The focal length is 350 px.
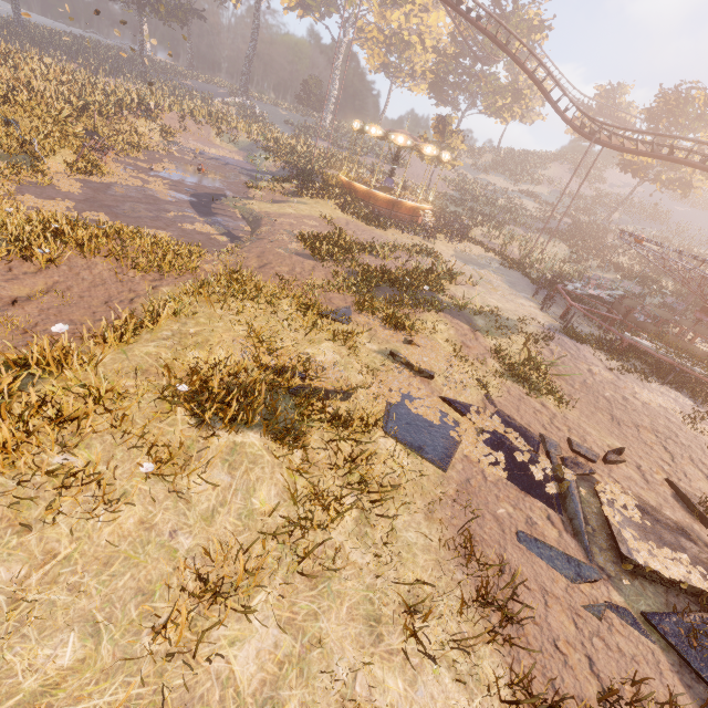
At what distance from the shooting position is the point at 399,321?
9852 millimetres

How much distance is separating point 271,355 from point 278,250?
687 cm

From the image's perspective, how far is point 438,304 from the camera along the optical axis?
1222 cm

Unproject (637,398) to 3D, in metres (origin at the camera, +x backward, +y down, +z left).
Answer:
(-10.59, 1.34, -8.49)

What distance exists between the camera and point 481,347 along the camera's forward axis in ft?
35.2

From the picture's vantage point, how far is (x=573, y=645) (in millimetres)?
4340

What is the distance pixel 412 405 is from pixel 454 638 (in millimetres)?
4070

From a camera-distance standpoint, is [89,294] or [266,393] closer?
[266,393]

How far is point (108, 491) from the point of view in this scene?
155 inches

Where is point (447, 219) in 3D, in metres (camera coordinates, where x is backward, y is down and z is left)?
(-33.84, -12.85, -8.94)

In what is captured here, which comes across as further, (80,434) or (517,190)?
(517,190)

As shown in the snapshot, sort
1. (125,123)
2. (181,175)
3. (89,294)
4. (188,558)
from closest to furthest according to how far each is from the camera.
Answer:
(188,558), (89,294), (181,175), (125,123)

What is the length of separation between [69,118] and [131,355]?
18838 mm

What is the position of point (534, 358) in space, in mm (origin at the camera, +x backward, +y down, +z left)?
(-10758, 151, -5497)

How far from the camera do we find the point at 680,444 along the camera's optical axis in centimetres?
911

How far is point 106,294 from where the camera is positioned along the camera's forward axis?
7.48 m

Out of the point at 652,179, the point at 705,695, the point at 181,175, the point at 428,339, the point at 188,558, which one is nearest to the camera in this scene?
the point at 188,558

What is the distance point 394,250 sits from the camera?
56.3ft

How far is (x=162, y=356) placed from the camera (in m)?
5.58

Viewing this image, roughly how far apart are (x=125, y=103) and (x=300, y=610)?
112 feet

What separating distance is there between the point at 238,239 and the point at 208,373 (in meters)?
9.45

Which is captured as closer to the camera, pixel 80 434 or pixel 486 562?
pixel 80 434

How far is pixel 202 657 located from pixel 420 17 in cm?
7261
